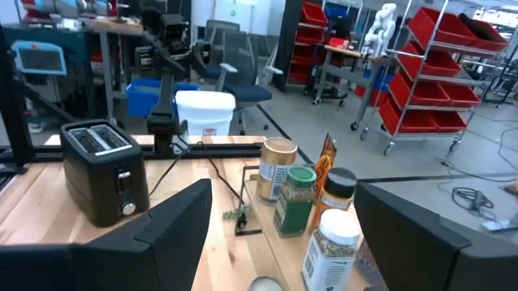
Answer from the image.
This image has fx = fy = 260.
- Would you say the green jar is less than 20 inches from the gripper's fingertips? True or false?
- true
- Give the end-effector-frame move to the white lid at 338,226, all three parts. Report lengths in inches.
- My fingers reach the white lid at 338,226 once I move 3.0 inches to the right, 5.0 inches down and 5.6 inches forward.
